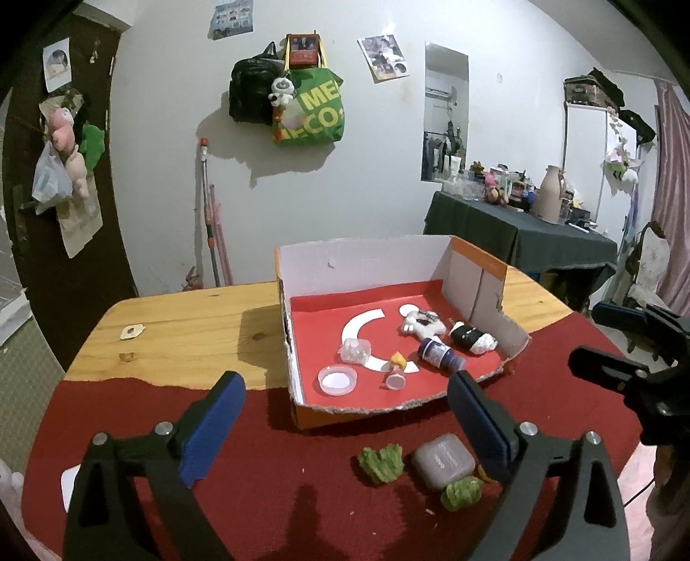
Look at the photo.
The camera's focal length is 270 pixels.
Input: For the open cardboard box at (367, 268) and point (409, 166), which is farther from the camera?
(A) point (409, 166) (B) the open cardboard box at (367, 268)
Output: (A)
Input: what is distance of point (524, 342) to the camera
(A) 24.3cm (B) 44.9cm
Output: (A)
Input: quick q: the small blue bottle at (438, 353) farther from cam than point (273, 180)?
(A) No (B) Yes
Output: (A)
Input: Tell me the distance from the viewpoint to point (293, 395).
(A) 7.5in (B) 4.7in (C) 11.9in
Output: (A)
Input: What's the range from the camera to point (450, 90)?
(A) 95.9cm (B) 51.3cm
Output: (A)
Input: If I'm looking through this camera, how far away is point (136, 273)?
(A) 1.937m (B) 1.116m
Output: (B)
